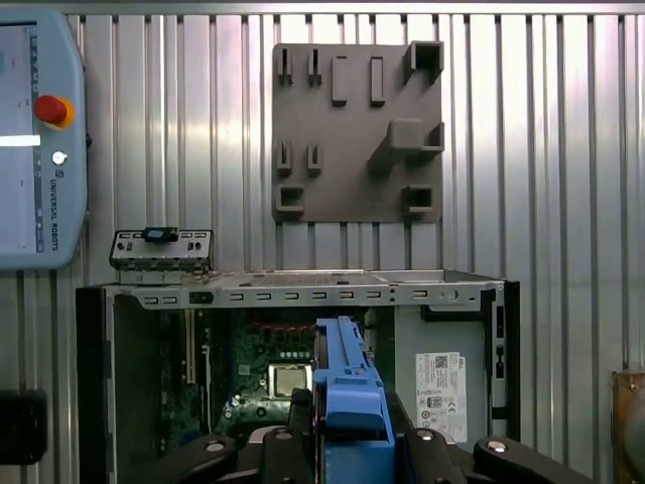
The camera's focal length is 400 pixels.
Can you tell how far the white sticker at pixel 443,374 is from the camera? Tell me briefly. The distance from the camera to the white sticker at pixel 443,374 is 13 inches.
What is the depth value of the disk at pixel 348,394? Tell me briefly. The disk at pixel 348,394 lies at roughly 5 inches from the camera.
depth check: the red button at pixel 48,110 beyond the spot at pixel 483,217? nope
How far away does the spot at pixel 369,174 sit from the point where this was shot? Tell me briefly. The spot at pixel 369,174 is at a depth of 19 inches.
